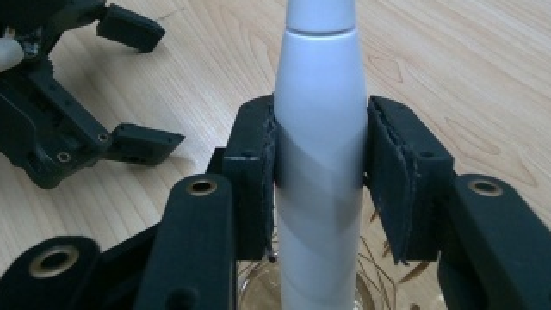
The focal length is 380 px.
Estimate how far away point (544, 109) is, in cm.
24.2
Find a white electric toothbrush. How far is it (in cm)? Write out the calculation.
Position in the image: (319, 100)
Opposite edges: (274, 103), (364, 103)
Span in pixels = 364 − 274 = 90 px
True span ≈ 2.1 cm
Depth = focal length × true span ÷ span in pixels = 380 × 2.1 ÷ 90 = 8.9 cm
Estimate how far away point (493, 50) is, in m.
0.273
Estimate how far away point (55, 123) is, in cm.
17.7
